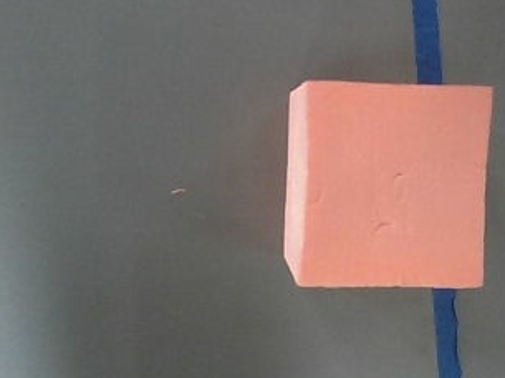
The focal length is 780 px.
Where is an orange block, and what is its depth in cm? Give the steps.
Location: (384, 158)
Opposite edges: (384, 285), (391, 85)
Apparent size = √((391 - 384)² + (285 - 85)²) = 200 px
True size ≈ 6.1 cm
Depth = focal length · true size / apparent size = 780 · 6.1 / 200 = 23.8 cm
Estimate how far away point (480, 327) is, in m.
0.307
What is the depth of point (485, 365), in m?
0.309
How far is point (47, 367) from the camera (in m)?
0.293
